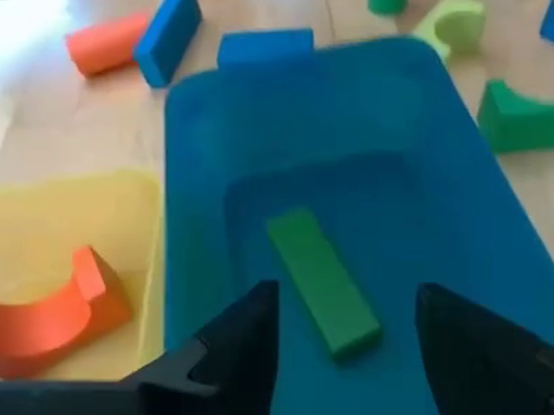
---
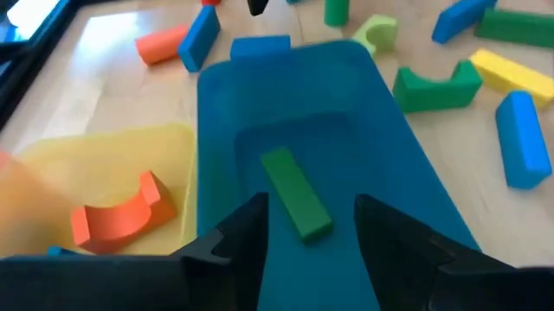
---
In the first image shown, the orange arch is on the left.
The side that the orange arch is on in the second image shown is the left.
